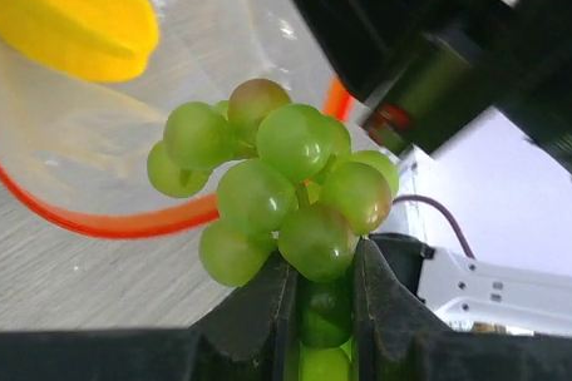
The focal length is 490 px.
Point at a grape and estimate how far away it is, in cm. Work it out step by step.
Location: (285, 192)
Edge pixels: (225, 175), (282, 221)
Apparent size = √((282 − 225)² + (221 − 175)²) = 73 px
Real size ≈ 1.8 cm
Distance = focal length × real size / apparent size = 490 × 1.8 / 73 = 12.1 cm
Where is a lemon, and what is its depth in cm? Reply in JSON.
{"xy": [67, 3], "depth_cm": 23.6}
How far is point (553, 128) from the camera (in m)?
0.109
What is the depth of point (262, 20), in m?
0.456
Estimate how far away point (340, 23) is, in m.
0.149
